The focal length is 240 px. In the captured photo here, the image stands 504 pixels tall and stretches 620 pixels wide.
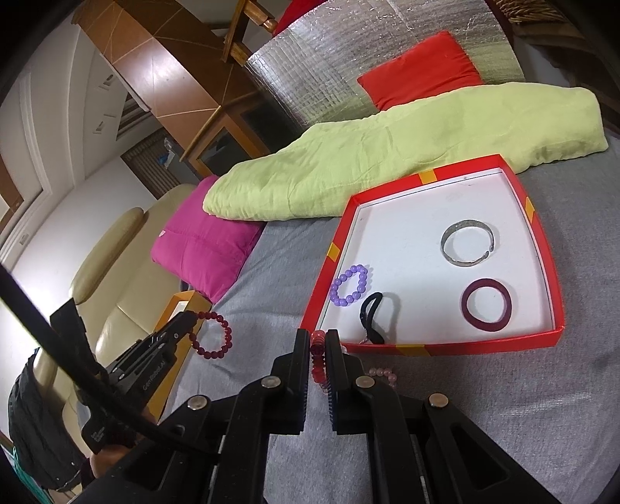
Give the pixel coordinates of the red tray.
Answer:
(541, 237)

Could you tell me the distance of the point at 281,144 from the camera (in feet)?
3.063

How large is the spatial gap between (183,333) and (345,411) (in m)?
0.203

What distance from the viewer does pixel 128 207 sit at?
3133 millimetres

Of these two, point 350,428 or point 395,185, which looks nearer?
point 350,428

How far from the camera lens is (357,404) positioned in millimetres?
75

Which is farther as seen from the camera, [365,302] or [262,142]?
[262,142]

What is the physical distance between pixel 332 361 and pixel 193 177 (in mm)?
4672

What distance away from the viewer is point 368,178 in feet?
1.191

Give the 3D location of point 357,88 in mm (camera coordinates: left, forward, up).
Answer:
(-163, 696, 701)

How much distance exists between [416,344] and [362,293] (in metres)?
0.118

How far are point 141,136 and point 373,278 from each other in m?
5.288

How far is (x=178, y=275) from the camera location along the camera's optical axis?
0.607m

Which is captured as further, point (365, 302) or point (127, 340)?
point (127, 340)

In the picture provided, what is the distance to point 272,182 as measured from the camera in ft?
1.515

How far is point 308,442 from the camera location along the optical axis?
0.190m

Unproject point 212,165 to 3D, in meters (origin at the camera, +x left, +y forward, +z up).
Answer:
(0.498, 1.008, 0.527)

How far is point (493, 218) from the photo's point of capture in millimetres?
212
